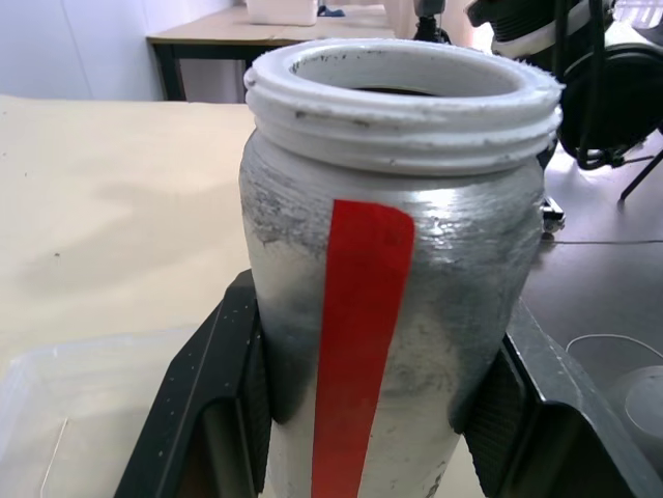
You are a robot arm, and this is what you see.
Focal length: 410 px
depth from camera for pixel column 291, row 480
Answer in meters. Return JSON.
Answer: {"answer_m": 0.083}
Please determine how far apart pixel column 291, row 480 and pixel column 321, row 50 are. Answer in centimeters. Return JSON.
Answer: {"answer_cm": 8.2}
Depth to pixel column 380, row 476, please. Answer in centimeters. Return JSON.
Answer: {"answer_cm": 7.3}
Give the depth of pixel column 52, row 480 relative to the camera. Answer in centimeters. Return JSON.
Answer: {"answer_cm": 18.8}
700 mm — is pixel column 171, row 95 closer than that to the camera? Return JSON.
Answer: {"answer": false}
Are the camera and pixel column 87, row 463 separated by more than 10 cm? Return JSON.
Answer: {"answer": true}
